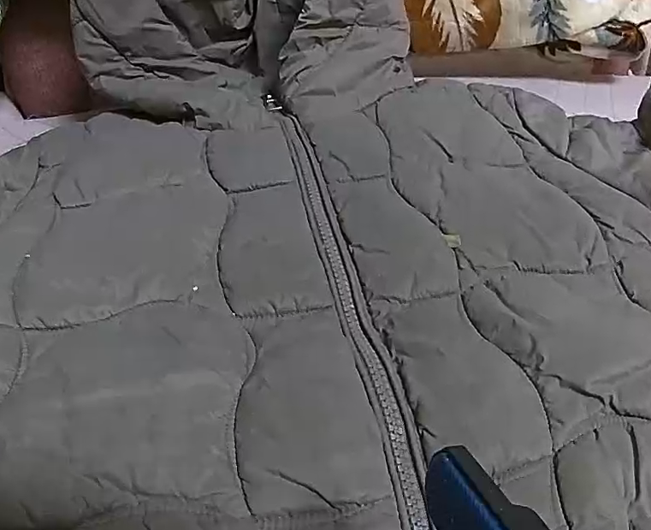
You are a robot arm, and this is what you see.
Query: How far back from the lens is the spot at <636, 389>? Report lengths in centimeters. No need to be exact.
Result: 20 centimeters
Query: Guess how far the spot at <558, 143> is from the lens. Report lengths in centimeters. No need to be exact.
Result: 36 centimeters
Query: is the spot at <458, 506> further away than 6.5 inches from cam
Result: no
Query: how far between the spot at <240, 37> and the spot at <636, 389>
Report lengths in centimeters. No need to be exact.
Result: 40 centimeters
